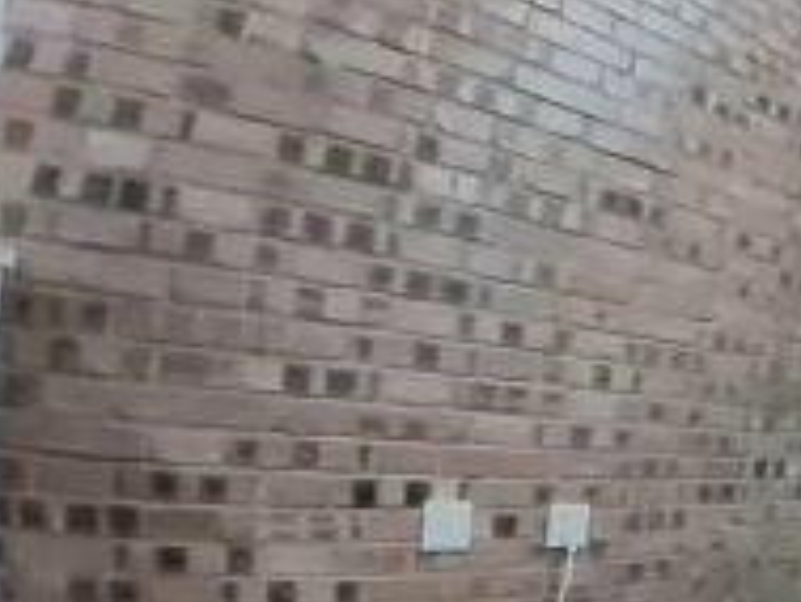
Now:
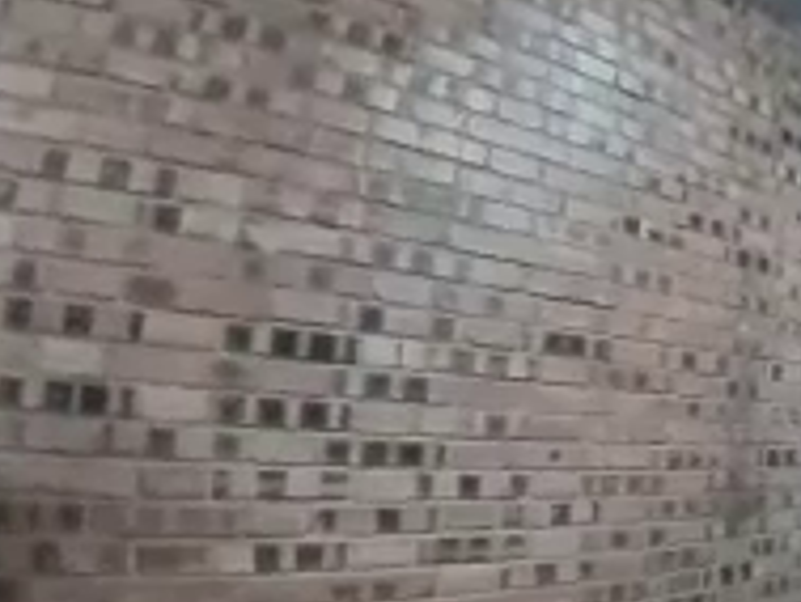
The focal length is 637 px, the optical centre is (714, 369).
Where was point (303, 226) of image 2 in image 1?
[367, 45]
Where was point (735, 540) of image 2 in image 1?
[771, 435]
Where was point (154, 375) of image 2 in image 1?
[200, 176]
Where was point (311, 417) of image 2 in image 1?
[357, 239]
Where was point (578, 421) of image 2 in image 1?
[627, 285]
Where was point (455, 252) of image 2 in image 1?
[520, 92]
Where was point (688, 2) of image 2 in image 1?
out of view
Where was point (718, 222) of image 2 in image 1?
[784, 108]
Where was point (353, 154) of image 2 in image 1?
out of view
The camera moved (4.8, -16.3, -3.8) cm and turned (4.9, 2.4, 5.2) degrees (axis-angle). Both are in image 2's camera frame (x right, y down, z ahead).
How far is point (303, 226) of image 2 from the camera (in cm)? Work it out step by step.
Match in image 1: (367, 45)
Lens distortion: too large to triangulate
Depth by eye ≈ 100.4 cm
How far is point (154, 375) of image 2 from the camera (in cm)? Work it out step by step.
Match in image 1: (200, 176)
Lens distortion: too large to triangulate
Depth by eye ≈ 83.3 cm
